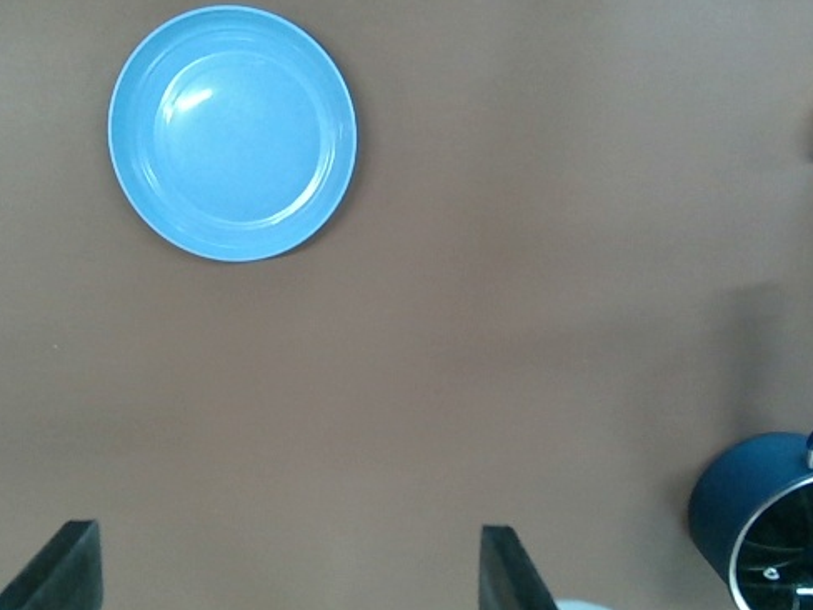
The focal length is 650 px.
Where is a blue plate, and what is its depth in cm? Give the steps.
Position in the image: (234, 134)
Edge pixels: (141, 42), (323, 224)
Apparent span = √((323 - 141)² + (224 - 42)²) = 257 px
Real span ≈ 20.1 cm
Depth = focal length · real span / apparent span = 650 · 20.1 / 257 = 50.8 cm
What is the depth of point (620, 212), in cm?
54.6
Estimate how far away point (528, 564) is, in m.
0.128
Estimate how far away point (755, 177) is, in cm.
53.7
